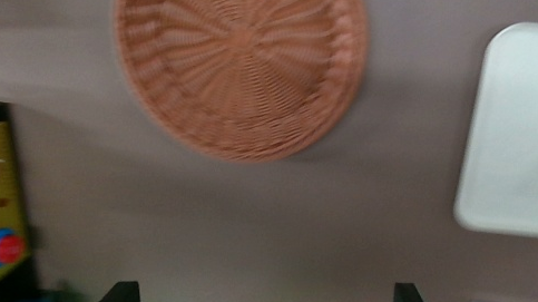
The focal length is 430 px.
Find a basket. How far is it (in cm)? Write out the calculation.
Location: (241, 19)
Opposite edges: (115, 28), (365, 28)
Size in pixels = 365 - 115 = 250 px
True size ≈ 28.7 cm
Depth = focal length · true size / size in pixels = 430 · 28.7 / 250 = 49.4 cm
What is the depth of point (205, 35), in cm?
53.3
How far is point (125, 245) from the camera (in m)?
0.680
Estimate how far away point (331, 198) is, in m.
0.601
